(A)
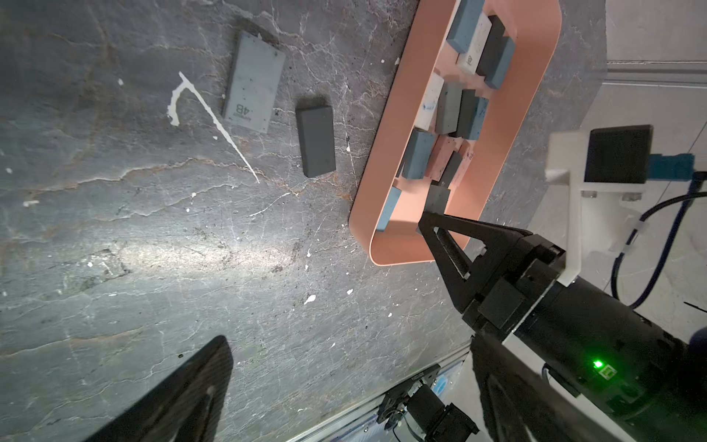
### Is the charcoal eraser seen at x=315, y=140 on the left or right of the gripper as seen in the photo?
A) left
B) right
A

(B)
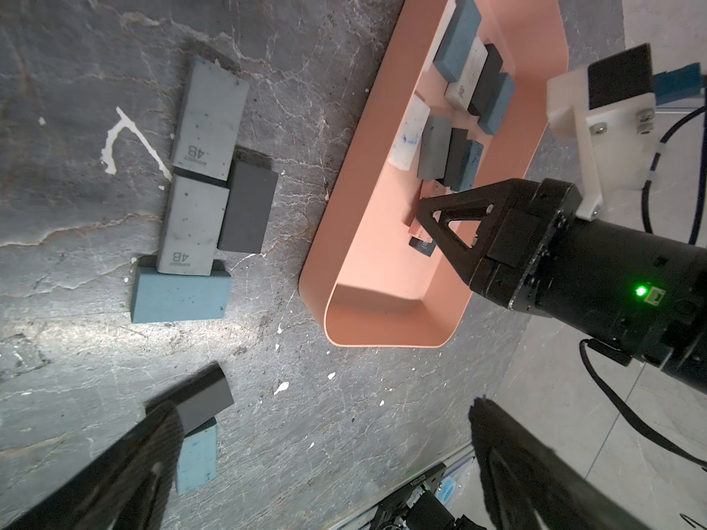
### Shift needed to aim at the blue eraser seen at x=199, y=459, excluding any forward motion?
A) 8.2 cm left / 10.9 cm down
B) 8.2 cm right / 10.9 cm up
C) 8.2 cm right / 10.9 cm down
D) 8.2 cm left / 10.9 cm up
A

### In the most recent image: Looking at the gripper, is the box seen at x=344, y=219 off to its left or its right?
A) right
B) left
A

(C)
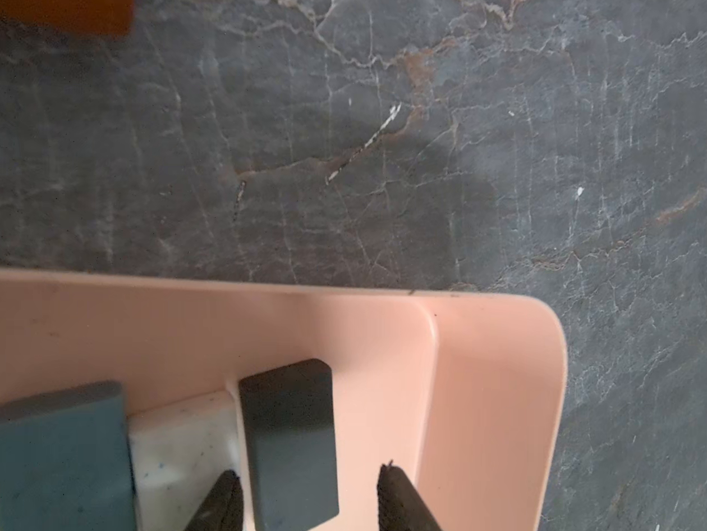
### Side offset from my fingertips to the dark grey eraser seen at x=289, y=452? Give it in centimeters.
0.5 cm left.

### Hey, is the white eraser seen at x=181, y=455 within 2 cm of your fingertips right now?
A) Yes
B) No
B

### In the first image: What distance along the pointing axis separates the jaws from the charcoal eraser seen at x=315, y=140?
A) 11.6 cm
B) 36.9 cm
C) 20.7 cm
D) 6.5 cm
A

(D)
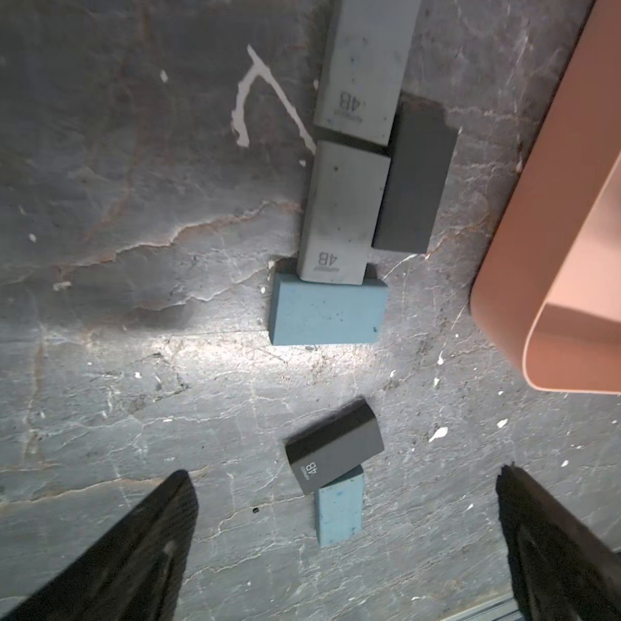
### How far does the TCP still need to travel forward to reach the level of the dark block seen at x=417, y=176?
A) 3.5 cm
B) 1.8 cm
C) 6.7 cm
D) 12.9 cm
C

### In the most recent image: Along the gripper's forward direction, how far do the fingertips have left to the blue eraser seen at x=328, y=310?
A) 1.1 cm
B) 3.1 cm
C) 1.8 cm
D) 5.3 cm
D

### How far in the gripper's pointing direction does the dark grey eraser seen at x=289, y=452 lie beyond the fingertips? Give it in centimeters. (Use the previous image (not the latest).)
0.5 cm.

